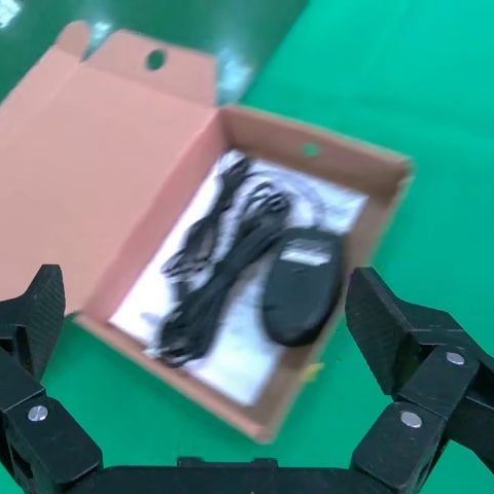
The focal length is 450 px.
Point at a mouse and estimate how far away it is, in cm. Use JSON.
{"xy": [306, 275], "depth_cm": 35.4}
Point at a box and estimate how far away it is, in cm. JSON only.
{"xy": [63, 190], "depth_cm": 41.5}
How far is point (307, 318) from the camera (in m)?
0.339
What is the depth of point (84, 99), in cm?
46.2
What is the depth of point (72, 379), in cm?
39.5
